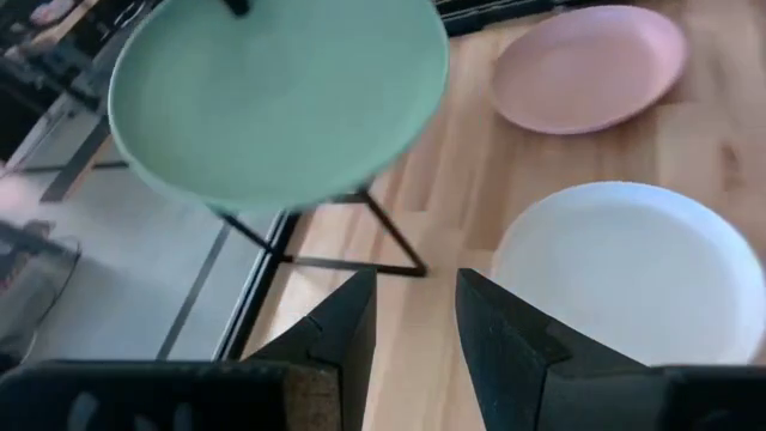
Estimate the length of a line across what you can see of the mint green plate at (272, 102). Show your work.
Physical size ≈ 18.2 cm
Opposite edges: (109, 104), (437, 104)
Apparent size = 437 − 109 = 328 px
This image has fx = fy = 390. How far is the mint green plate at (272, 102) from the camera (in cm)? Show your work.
Depth = focal length × physical size / apparent size = 390 × 18.2 / 328 = 21.6 cm
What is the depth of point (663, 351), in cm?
28.4
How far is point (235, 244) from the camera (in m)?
1.937
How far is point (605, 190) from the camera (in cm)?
35.5
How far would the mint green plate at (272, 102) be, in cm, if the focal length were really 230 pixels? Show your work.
Depth = focal length × physical size / apparent size = 230 × 18.2 / 328 = 12.8 cm
